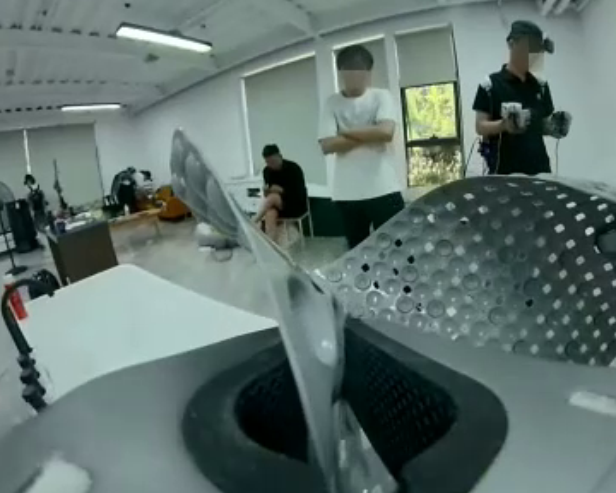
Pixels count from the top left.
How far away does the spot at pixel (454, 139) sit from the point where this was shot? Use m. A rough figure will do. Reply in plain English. The spot at pixel (454, 139) sits about 2.8 m away.
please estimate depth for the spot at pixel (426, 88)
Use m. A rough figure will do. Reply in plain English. 2.6 m or so.
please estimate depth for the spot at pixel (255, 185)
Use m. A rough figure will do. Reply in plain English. Somewhere near 3.8 m.
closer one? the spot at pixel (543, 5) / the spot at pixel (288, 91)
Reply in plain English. I'd say the spot at pixel (543, 5).
